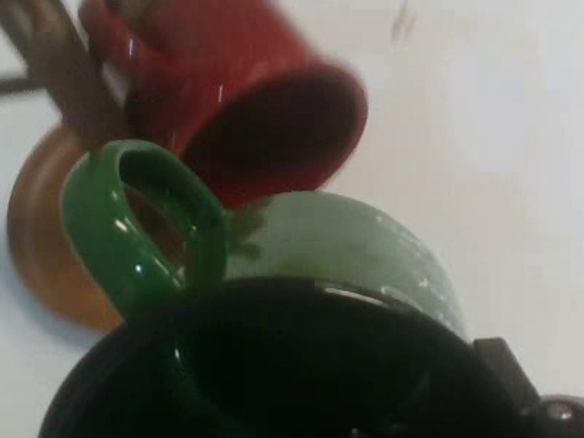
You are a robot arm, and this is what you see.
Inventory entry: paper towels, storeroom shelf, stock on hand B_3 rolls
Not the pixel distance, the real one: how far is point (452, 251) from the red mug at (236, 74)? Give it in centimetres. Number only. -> 16
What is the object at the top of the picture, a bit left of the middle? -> It is a red mug.
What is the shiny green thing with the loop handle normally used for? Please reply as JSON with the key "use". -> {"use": "drinking"}
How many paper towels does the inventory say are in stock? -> The inventory lists B_3 rolls of paper towels in stock.
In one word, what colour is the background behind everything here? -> White
